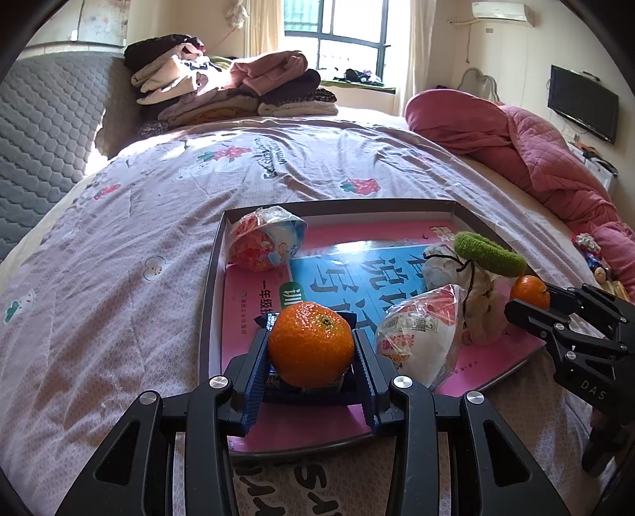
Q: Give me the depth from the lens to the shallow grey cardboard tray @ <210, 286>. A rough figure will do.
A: Around 17 cm.
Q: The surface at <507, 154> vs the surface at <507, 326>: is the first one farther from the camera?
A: Yep.
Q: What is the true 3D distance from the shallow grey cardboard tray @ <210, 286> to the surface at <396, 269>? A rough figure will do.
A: Around 16 cm.
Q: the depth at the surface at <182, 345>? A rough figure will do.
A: Around 15 cm.
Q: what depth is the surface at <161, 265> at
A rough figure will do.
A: Around 21 cm.
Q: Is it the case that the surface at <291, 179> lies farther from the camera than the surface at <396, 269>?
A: Yep.
